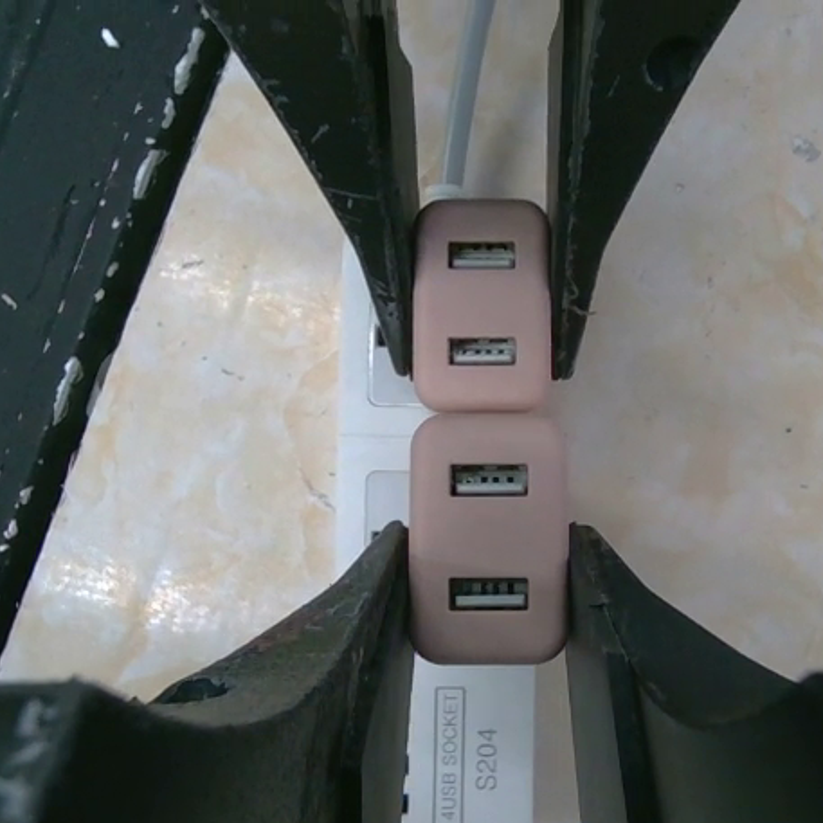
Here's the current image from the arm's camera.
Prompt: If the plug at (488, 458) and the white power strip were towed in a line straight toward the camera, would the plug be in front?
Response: yes

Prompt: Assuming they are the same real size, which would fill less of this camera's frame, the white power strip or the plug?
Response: the white power strip

